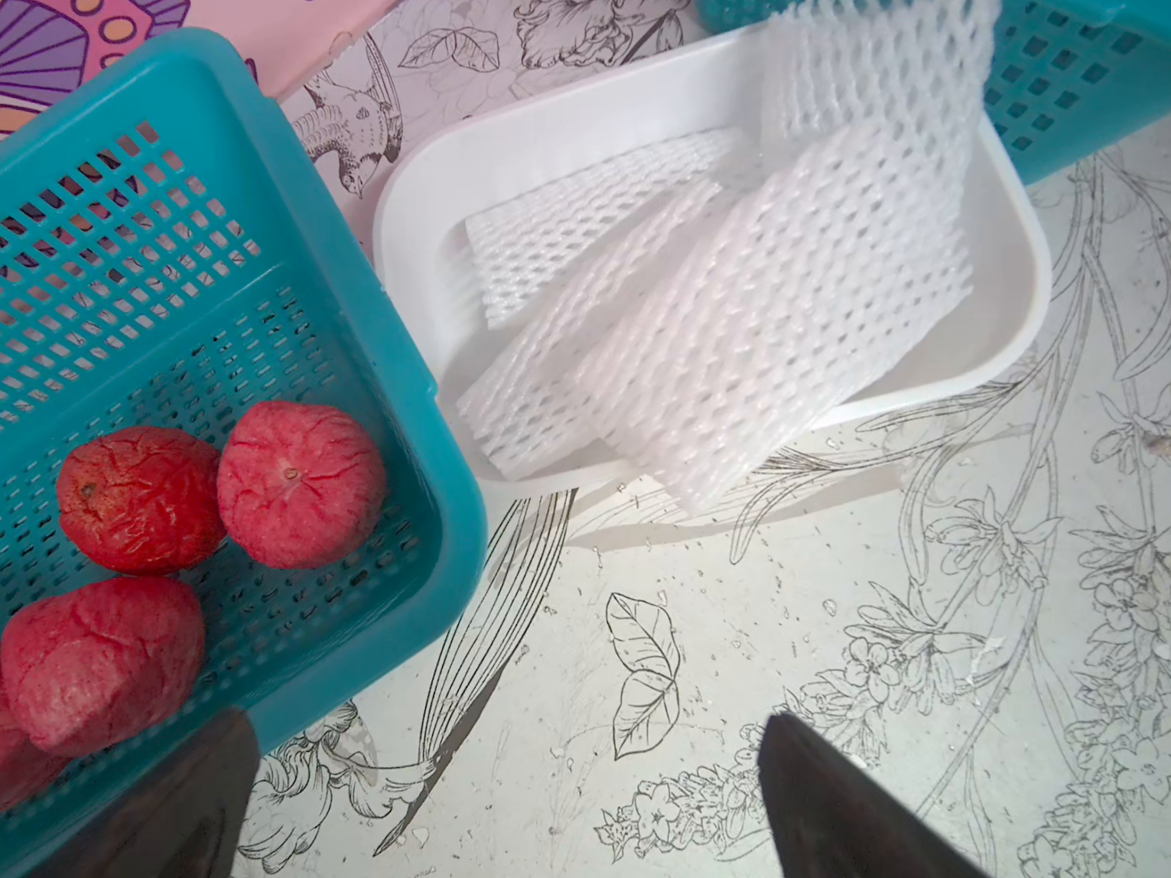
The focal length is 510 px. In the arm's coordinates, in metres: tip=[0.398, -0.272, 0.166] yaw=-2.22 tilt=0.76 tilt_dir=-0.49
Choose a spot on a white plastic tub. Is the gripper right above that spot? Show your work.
White plastic tub: pixel (679, 93)
Going straight down, the gripper lands at: (559, 659)
Error right in the image ≈ 0.065 m
Error up in the image ≈ 0.230 m
Image right, in the arm's axes = (cos(yaw), sin(yaw)) = (cos(-2.22), sin(-2.22)) = (-0.605, -0.797)
Image up, in the arm's axes = (-sin(yaw), cos(yaw)) = (0.797, -0.605)
Move = error right × image right + error up × image up = 0.065 × (-0.605, -0.797) + 0.230 × (0.797, -0.605) = (0.144, -0.191) m
Target = tip + move = (0.398, -0.272) + (0.144, -0.191) = (0.542, -0.463) m
Length of the move = √(0.144² + (-0.191)²) = 0.239 m
Lined up (within 0.02 m)? 0.239 ≥ 0.02, so no
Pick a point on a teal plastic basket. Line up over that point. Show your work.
Teal plastic basket: pixel (133, 275)
Going straight down, the gripper lands at: (559, 659)
Error right in the image ≈ -0.215 m
Error up in the image ≈ 0.181 m
Image right, in the arm's axes = (cos(yaw), sin(yaw)) = (cos(-2.22), sin(-2.22)) = (-0.605, -0.797)
Image up, in the arm's axes = (-sin(yaw), cos(yaw)) = (0.797, -0.605)
Move = error right × image right + error up × image up = -0.215 × (-0.605, -0.797) + 0.181 × (0.797, -0.605) = (0.274, 0.062) m
Target = tip + move = (0.398, -0.272) + (0.274, 0.062) = (0.672, -0.210) m
Length of the move = √(0.274² + 0.062²) = 0.281 m
Lined up to begin with (within 0.02 m)? 0.281 ≥ 0.02, so no
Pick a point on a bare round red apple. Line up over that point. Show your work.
Bare round red apple: pixel (102, 648)
Going straight down, the gripper lands at: (559, 659)
Error right in the image ≈ -0.179 m
Error up in the image ≈ 0.007 m
Image right, in the arm's axes = (cos(yaw), sin(yaw)) = (cos(-2.22), sin(-2.22)) = (-0.605, -0.797)
Image up, in the arm's axes = (-sin(yaw), cos(yaw)) = (0.797, -0.605)
Move = error right × image right + error up × image up = -0.179 × (-0.605, -0.797) + 0.007 × (0.797, -0.605) = (0.114, 0.138) m
Target = tip + move = (0.398, -0.272) + (0.114, 0.138) = (0.512, -0.134) m
Length of the move = √(0.114² + 0.138²) = 0.179 m
Lined up to begin with (within 0.02 m)? 0.179 ≥ 0.02, so no
